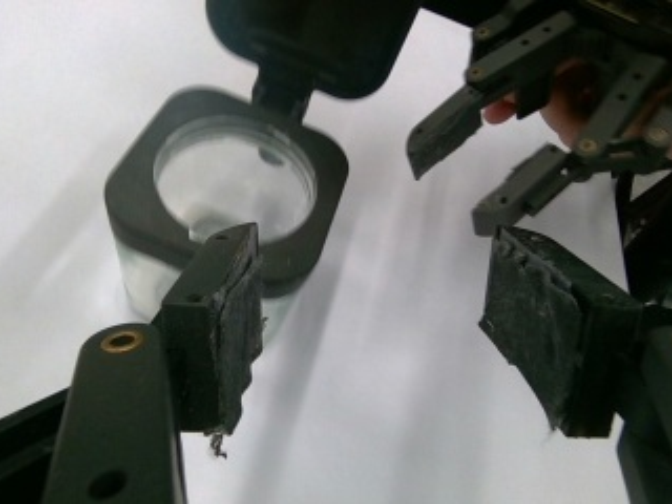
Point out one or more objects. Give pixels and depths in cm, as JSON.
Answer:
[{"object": "collar", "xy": [227, 194], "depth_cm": 19.0}]

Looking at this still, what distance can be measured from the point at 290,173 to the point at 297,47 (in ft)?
0.153

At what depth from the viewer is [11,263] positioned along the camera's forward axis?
200mm

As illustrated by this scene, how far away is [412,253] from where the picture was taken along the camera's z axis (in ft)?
0.878

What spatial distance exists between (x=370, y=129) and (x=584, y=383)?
0.266 meters

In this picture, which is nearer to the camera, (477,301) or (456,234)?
(477,301)

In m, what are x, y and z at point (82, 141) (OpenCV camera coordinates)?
(-0.138, -0.060, 0.244)

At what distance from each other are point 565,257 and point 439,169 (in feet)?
0.781

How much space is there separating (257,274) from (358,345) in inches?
5.43

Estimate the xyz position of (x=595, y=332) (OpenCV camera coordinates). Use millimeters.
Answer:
(40, 12, 70)

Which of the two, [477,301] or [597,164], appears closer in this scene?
[597,164]

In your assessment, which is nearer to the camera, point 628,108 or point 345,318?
point 628,108

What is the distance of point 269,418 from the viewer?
196mm

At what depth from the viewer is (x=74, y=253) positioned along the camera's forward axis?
211 mm

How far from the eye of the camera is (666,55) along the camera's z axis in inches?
6.94

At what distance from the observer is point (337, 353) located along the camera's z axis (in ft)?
0.724

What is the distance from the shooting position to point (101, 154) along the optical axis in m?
0.244

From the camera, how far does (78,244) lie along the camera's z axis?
21.4 cm
